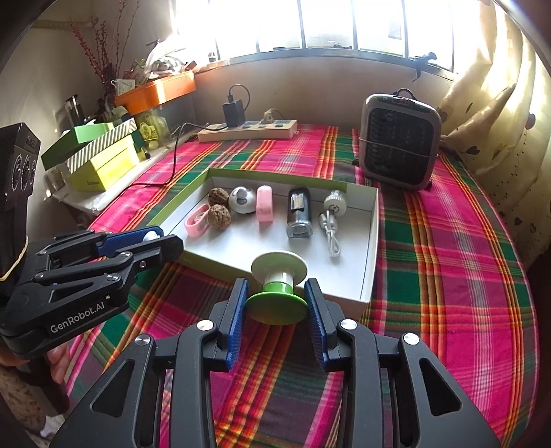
how far past pixel (x=324, y=364) is pixel (x=279, y=263), depth-wise
I need it in m. A rough figure will do. About 0.05 m.
how far past pixel (x=328, y=218) is pixel (x=160, y=141), depth-wise
I need it in m. A rough figure will do. About 0.33 m.
how far past pixel (x=360, y=213) is pixel (x=291, y=161), depth-wise
I need it in m. A rough figure will do. About 0.11 m.
Estimate the distance between the camera and pixel (x=442, y=144). I need it in m. A rough figure will do. About 0.38 m.
